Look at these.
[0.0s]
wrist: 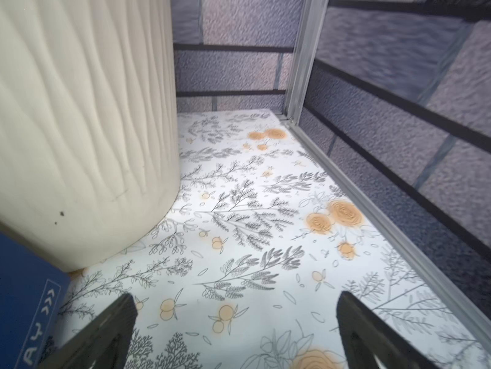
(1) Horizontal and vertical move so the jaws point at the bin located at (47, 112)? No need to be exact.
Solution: 10 centimetres left; 7 centimetres up
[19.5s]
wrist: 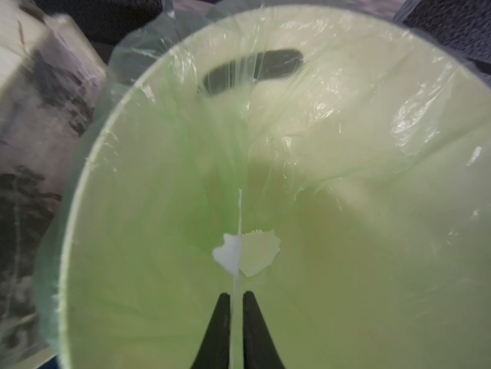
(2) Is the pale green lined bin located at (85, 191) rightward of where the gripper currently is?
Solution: no
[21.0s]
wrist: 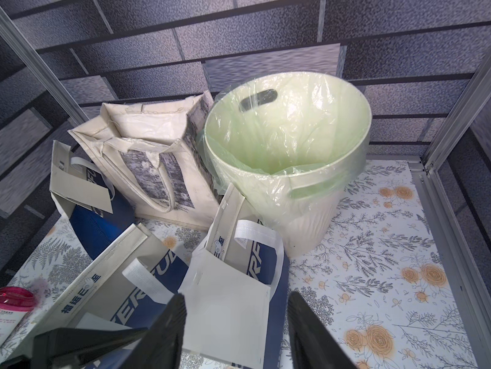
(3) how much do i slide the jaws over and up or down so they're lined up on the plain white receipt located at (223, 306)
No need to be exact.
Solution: 1 centimetre left; 14 centimetres down
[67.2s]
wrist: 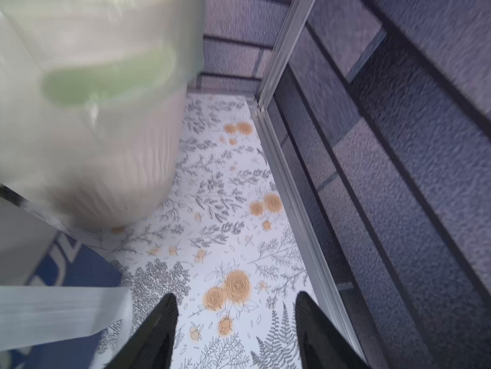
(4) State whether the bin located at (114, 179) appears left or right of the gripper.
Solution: left
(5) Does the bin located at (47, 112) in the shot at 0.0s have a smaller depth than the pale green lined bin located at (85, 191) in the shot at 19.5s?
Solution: no
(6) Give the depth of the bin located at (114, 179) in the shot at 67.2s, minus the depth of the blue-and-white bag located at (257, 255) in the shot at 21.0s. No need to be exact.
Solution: -10 centimetres
